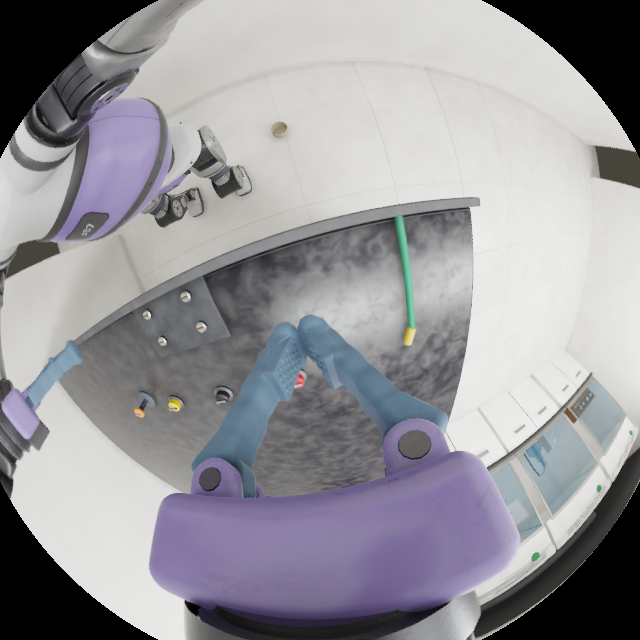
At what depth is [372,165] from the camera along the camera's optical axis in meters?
1.093

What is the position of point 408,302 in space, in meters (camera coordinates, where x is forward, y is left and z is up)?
(0.416, -0.181, 0.036)

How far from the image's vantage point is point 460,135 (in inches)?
37.63

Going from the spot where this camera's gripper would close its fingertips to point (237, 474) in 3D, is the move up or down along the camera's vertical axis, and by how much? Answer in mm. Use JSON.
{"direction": "down", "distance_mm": 40}

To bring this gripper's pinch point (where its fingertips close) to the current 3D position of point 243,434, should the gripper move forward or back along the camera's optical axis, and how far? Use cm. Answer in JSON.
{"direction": "back", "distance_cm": 6.2}

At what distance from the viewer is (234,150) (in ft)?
3.156

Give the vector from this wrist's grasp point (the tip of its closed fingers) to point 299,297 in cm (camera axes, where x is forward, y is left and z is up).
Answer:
(26.9, 2.7, 5.3)

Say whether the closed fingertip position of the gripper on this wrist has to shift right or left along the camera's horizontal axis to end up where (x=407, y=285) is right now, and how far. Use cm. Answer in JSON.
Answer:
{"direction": "right", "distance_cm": 18.3}

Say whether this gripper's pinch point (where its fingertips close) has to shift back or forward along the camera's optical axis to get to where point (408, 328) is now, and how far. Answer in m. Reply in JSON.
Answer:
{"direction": "forward", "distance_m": 0.312}

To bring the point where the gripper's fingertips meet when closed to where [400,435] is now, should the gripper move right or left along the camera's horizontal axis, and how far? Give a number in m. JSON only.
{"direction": "right", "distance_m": 0.034}

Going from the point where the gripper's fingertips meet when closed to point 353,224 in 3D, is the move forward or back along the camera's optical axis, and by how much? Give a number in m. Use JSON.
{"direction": "forward", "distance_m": 0.188}

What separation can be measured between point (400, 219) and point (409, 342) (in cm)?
26.5

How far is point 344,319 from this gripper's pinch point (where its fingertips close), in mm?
307

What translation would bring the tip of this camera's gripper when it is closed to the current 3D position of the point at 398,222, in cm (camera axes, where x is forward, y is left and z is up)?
(20.5, -15.0, 18.4)

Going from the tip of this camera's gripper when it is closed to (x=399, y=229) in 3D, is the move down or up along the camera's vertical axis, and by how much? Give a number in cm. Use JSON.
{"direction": "up", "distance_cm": 17.3}

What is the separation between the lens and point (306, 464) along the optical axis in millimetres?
725

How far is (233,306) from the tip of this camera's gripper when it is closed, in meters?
0.308

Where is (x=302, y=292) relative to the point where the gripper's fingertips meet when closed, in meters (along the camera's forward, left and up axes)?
(0.265, 0.022, 0.062)
